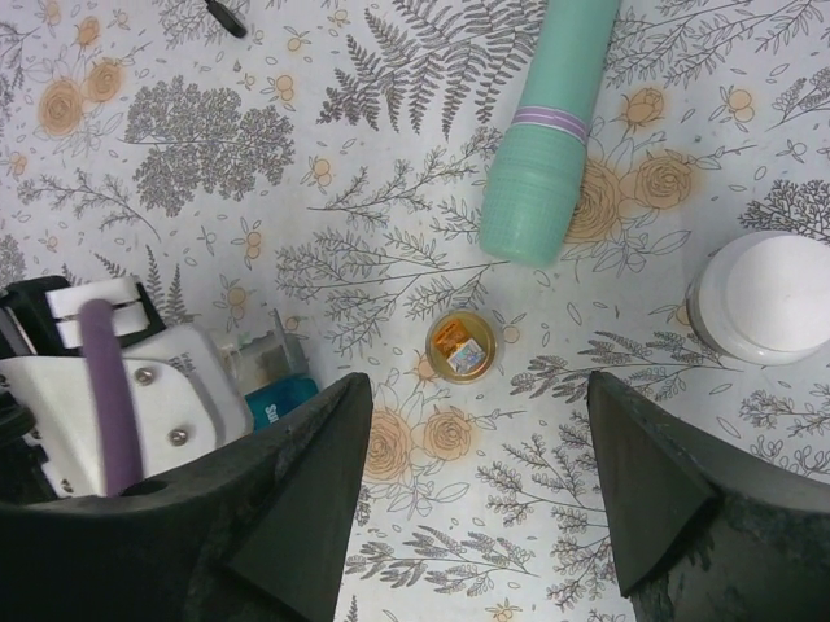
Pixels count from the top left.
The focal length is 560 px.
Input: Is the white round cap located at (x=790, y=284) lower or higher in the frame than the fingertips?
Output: higher
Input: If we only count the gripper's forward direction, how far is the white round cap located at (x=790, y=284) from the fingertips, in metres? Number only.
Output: 0.044
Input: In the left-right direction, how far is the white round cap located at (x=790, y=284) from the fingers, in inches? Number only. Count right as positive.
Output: 4.0
